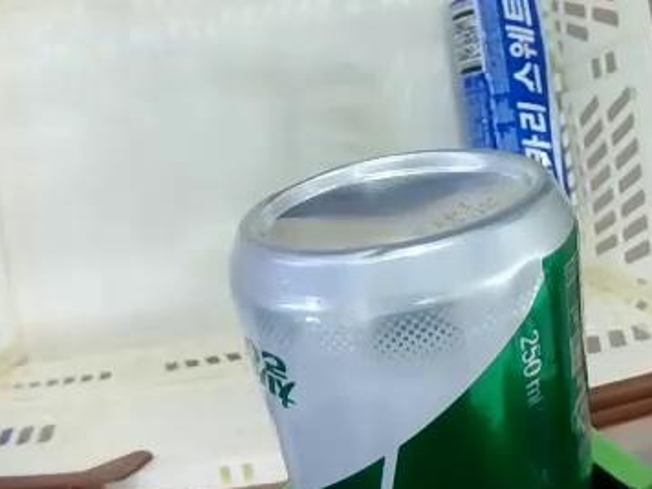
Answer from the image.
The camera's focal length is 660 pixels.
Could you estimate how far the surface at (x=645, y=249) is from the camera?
The distance from the camera to the surface at (x=645, y=249) is 273 mm.

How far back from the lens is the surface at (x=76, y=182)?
From where the picture was taken, the surface at (x=76, y=182) is about 386 mm away.

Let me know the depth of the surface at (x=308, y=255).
Looking through the camera, the surface at (x=308, y=255) is about 86 mm away.

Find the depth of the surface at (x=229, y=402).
The z-distance from the camera to the surface at (x=229, y=402) is 296 mm.

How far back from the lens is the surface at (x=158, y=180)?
The z-distance from the camera to the surface at (x=158, y=180) is 386 mm.

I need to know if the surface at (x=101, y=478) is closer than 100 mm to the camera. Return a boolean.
false

